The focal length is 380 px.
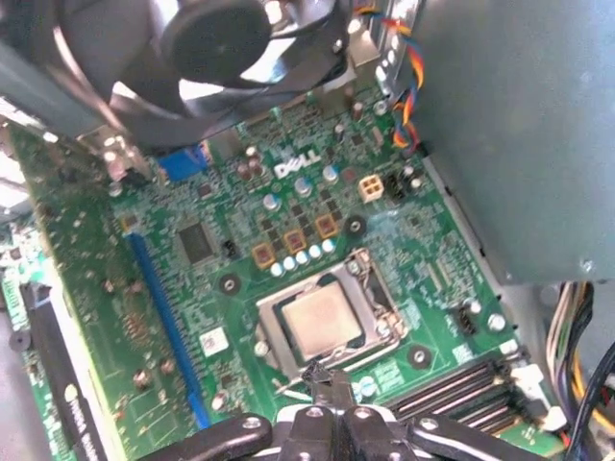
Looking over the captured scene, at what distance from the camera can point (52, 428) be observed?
198 mm

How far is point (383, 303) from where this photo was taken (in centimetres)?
20.0

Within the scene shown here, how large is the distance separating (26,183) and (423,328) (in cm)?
19.1

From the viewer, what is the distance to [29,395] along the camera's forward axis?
203 mm

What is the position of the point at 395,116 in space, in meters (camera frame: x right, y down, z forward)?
(0.050, -0.068, 0.216)

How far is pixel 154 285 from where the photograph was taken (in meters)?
0.204

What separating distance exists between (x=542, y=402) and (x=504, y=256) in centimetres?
6.9

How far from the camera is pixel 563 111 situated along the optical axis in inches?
4.53

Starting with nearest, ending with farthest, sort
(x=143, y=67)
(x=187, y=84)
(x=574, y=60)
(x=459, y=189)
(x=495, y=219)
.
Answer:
(x=574, y=60) < (x=143, y=67) < (x=187, y=84) < (x=495, y=219) < (x=459, y=189)

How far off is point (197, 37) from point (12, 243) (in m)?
0.185

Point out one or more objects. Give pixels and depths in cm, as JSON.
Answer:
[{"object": "fan", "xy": [222, 39], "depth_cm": 11.9}, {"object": "upright expansion card", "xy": [58, 318], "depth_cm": 13.7}, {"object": "cpu", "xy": [322, 320], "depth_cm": 19.7}, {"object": "motherboard socket", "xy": [377, 289], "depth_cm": 20.2}]

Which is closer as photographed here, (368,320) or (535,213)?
(535,213)

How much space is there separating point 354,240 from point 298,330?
0.057m

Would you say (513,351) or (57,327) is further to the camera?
(513,351)

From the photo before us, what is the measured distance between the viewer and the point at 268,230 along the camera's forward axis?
212 millimetres

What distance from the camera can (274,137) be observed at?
221 mm

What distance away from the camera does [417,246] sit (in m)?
0.207

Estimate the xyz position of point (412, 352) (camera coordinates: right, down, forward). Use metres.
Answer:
(0.055, 0.062, 0.198)
